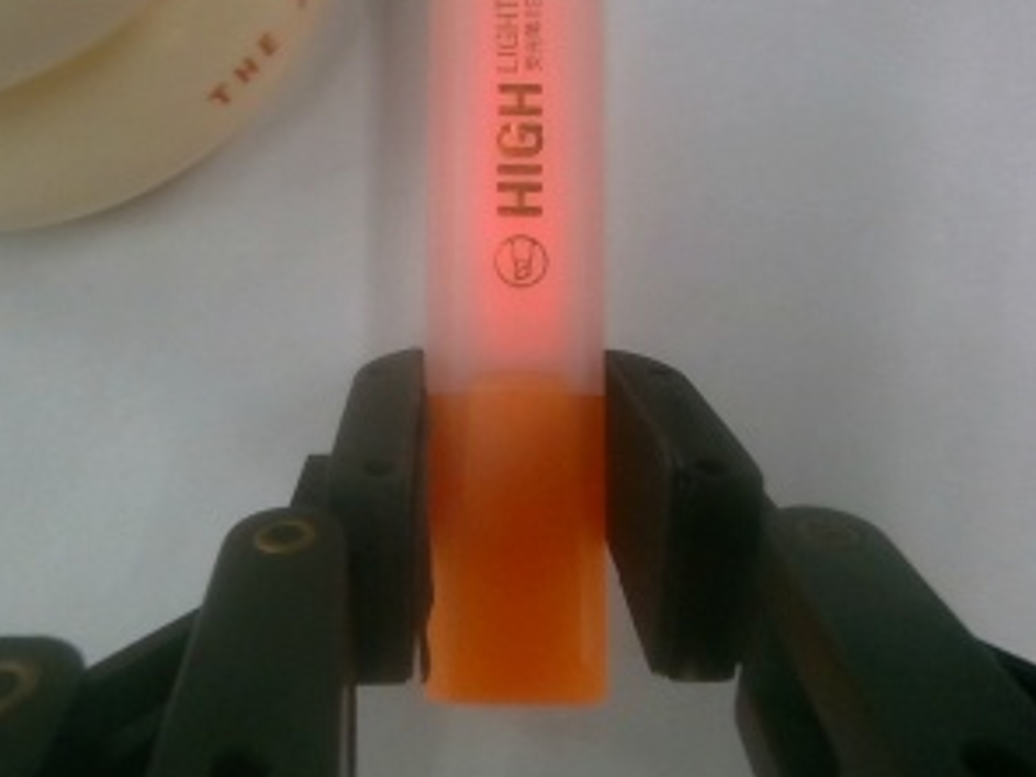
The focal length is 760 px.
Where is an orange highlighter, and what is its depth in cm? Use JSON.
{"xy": [516, 463], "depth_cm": 8.3}
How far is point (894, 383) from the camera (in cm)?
11.6
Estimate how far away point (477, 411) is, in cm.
8.4
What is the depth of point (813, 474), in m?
0.11
